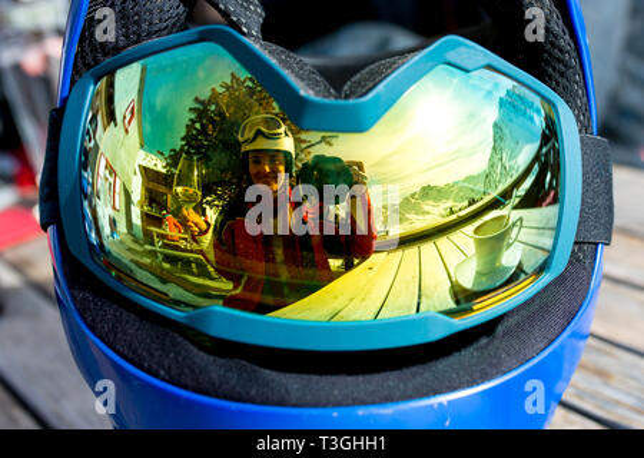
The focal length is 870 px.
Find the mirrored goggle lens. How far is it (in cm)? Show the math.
Pixel: (335, 206)
Opposite edges: (86, 181), (554, 206)
Size in the image = sqrt((554 - 86)^2 + (206 - 181)^2) = 469 px
Actual size: about 16.5 cm
Distance = focal length * actual size / size in the image = 870 * 16.5 / 469 = 30.6 cm
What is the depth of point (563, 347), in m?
0.335
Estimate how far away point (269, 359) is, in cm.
31.8
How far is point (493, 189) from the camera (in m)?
0.309
